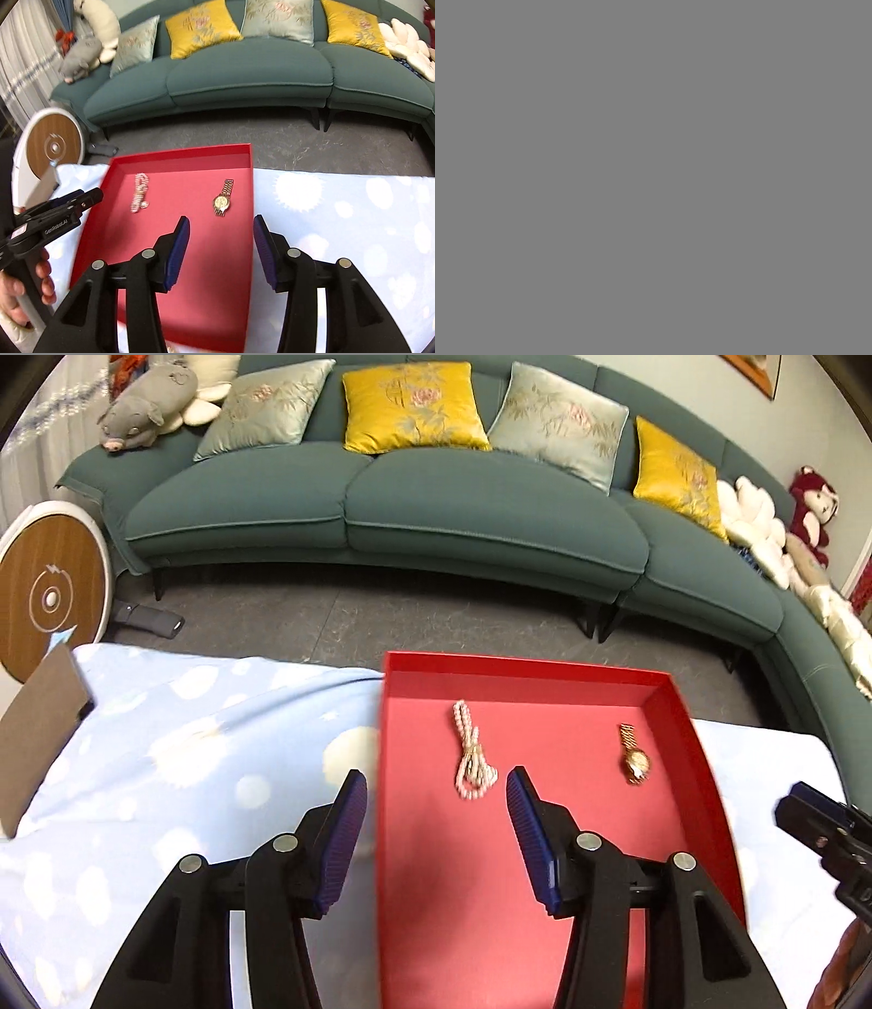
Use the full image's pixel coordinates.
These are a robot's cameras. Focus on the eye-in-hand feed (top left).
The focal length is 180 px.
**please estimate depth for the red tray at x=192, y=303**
16.4 cm

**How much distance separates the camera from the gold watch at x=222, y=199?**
22.4 cm

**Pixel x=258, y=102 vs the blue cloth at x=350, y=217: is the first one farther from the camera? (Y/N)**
Y

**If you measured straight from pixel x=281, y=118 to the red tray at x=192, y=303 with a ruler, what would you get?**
93.4 cm

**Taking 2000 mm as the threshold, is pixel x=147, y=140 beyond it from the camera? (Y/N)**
N

